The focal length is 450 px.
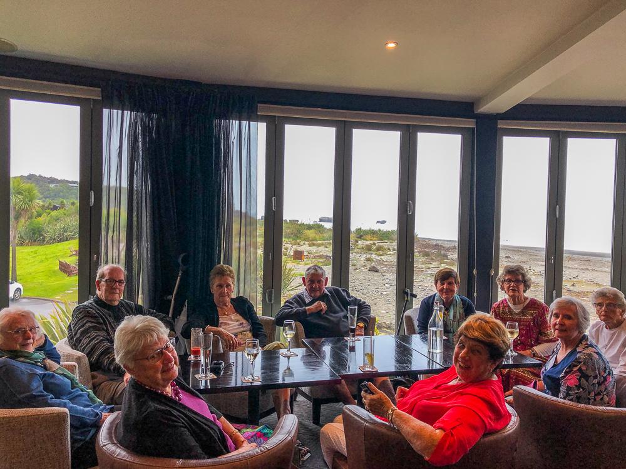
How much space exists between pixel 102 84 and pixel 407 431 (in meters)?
3.45

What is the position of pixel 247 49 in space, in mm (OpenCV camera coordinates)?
(-466, -1319, 3180)

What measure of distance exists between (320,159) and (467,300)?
6.13 feet

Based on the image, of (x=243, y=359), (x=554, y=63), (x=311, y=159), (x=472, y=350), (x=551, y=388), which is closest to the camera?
(x=472, y=350)

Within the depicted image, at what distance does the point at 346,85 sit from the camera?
13.0 feet

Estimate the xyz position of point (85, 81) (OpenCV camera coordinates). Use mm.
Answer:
(-1825, -1228, 3578)

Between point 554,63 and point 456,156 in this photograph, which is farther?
point 456,156

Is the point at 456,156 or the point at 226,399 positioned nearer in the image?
the point at 226,399

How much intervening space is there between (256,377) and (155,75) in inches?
108

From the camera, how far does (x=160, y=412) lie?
1.43 meters

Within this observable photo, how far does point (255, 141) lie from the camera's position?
3965 mm

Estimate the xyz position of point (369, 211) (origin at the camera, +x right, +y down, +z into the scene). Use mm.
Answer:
(558, -231, 4395)

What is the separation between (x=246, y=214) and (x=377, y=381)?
187 centimetres

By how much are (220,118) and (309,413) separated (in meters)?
2.52

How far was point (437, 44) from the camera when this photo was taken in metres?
3.03

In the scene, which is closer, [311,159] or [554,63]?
[554,63]

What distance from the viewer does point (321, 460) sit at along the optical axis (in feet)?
8.67

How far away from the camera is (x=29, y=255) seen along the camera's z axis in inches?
139

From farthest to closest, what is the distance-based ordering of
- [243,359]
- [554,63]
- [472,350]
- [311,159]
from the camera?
1. [311,159]
2. [554,63]
3. [243,359]
4. [472,350]

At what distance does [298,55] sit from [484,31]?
1274 mm

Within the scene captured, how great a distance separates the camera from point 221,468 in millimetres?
1343

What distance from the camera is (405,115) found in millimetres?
4309

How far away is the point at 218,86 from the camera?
393 cm
